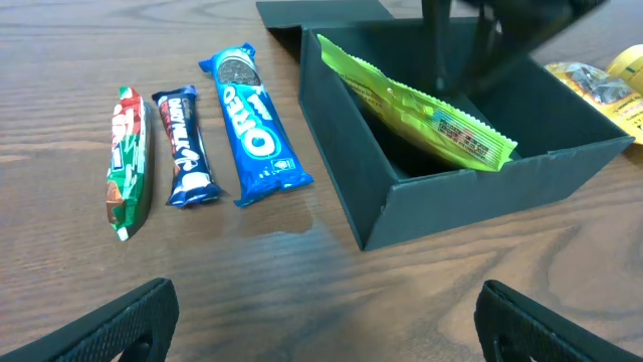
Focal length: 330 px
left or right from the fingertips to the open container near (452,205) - Right
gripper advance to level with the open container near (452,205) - 12.3 centimeters
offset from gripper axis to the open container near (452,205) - 8.9 centimeters to the right, 4.0 centimeters down
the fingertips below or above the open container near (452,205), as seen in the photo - Below
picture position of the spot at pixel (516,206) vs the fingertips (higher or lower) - Higher
